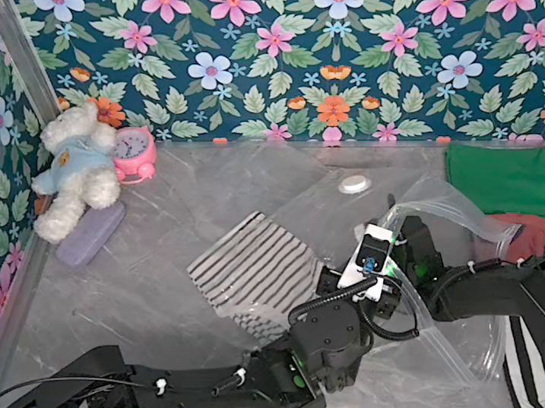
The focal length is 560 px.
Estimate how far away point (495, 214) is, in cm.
109.4
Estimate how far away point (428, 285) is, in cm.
77.8
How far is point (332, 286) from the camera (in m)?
0.694
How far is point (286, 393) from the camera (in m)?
0.596
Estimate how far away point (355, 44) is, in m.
1.076
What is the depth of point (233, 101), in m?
1.171
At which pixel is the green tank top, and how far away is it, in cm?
(508, 180), 115.8 cm
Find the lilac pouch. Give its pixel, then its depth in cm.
(94, 227), 104.5 cm
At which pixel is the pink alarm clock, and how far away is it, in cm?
(135, 150), 118.8 cm
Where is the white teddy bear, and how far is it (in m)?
(80, 171), 1.078 m
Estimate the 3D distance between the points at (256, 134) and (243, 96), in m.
0.105
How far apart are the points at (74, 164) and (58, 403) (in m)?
0.715
